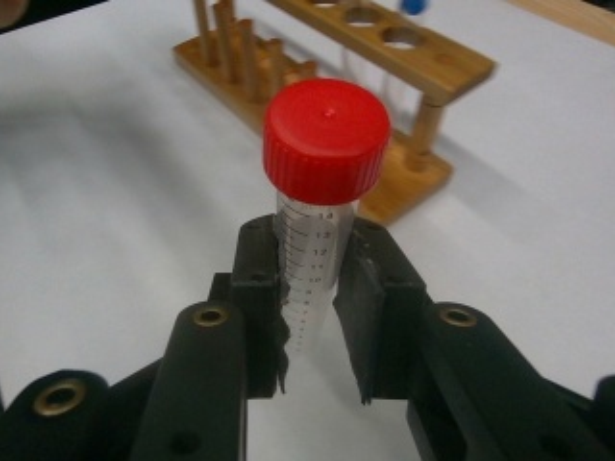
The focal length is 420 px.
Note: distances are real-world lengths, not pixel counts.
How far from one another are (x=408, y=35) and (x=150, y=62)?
0.238 m

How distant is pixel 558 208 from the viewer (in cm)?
26.6

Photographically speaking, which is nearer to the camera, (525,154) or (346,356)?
(346,356)

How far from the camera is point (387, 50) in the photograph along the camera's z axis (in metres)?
0.215

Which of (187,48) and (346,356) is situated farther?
(187,48)

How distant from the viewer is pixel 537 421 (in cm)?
5.1

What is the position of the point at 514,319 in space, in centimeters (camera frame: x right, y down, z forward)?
(10.4, 4.5, 22.2)

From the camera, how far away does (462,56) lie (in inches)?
8.30

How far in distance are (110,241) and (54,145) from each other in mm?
109

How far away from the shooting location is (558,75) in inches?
13.69

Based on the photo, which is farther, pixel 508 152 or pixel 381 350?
pixel 508 152

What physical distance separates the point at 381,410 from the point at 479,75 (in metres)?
0.162

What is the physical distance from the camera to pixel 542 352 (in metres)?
0.212

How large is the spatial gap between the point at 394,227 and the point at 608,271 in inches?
4.48

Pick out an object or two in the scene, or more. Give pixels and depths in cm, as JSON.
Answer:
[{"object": "red cap", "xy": [325, 139], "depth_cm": 5.3}]

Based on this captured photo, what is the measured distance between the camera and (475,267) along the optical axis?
0.239 metres

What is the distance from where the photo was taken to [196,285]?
0.746 ft

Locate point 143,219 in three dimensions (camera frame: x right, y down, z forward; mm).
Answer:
(-103, -7, 253)
